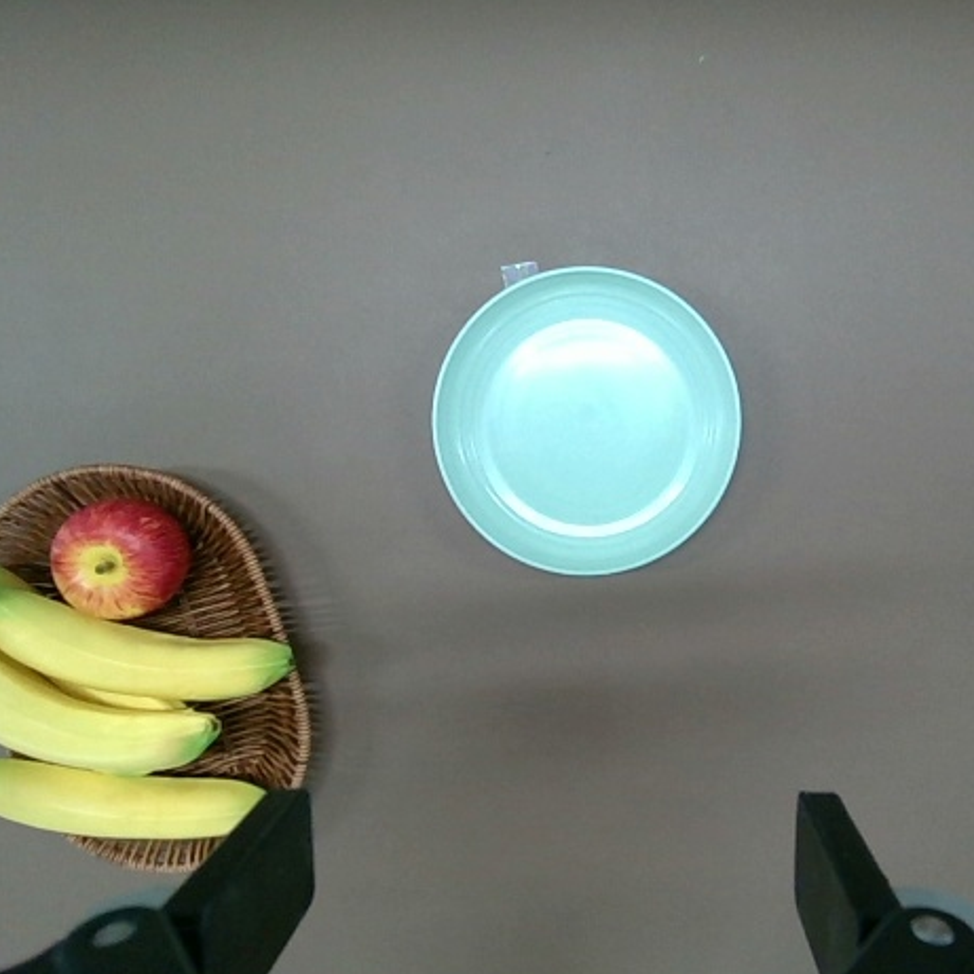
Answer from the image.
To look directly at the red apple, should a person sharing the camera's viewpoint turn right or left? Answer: left
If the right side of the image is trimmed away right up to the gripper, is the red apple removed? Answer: no
